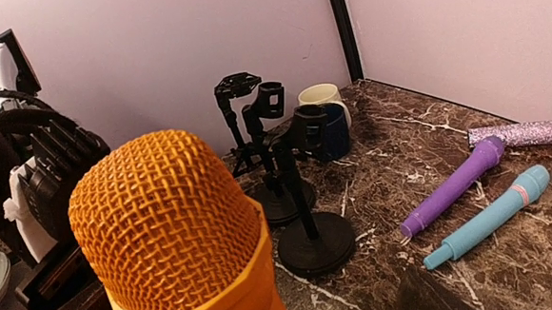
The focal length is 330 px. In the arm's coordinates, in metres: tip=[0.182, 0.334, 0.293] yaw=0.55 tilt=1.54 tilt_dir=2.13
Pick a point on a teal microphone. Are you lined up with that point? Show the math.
Teal microphone: pixel (529, 185)
Where the gripper would land, going straight down: (264, 294)
Offset right in the image ≈ 0.305 m
Offset up in the image ≈ 0.209 m
Image right, in the arm's axes = (cos(yaw), sin(yaw)) = (cos(0.55), sin(0.55)) = (0.853, 0.523)
Image up, in the arm's axes = (-sin(yaw), cos(yaw)) = (-0.523, 0.853)
Move = offset right · image right + offset up · image up = 0.305 · (0.853, 0.523) + 0.209 · (-0.523, 0.853) = (0.151, 0.338) m
Goal = tip + move = (0.182, 0.334) + (0.151, 0.338) = (0.333, 0.672) m
Length of the move = √(0.151² + 0.338²) = 0.370 m
Lined up (within 0.02 m)? 0.370 ≥ 0.02, so no
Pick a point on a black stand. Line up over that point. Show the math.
Black stand: pixel (317, 242)
Where the gripper would land, going straight down: (264, 294)
Offset right in the image ≈ -0.006 m, ignoring height (the point only appears right of the landing spot because of the viewpoint)
Offset up in the image ≈ 0.255 m
Image right, in the arm's axes = (cos(yaw), sin(yaw)) = (cos(0.55), sin(0.55)) = (0.853, 0.523)
Image up, in the arm's axes = (-sin(yaw), cos(yaw)) = (-0.523, 0.853)
Move = offset right · image right + offset up · image up = -0.006 · (0.853, 0.523) + 0.255 · (-0.523, 0.853) = (-0.138, 0.214) m
Goal = tip + move = (0.182, 0.334) + (-0.138, 0.214) = (0.044, 0.548) m
Length of the move = √((-0.138)² + 0.214²) = 0.255 m
Lined up before the move (within 0.02 m)? 0.255 ≥ 0.02, so no
